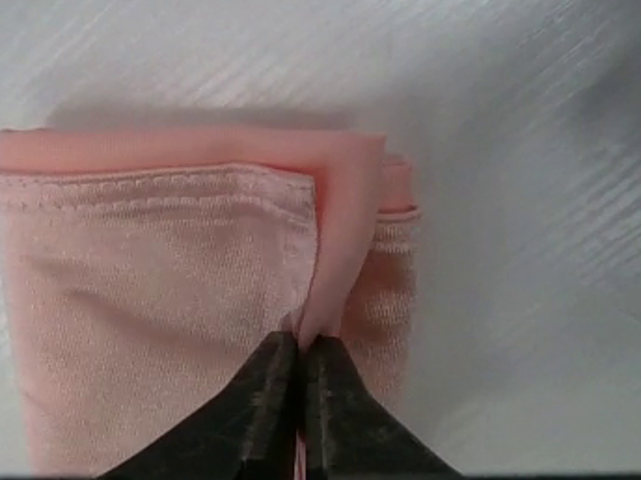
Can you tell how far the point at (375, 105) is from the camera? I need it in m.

I'd estimate 0.149 meters.

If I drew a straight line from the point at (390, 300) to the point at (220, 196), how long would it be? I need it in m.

The distance is about 0.041 meters.

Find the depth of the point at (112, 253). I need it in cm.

It's roughly 15.2 centimeters from the lens.

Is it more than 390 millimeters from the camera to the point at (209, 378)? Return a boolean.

False

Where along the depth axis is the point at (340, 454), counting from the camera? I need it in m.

0.084 meters, roughly.

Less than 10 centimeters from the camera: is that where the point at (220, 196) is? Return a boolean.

False

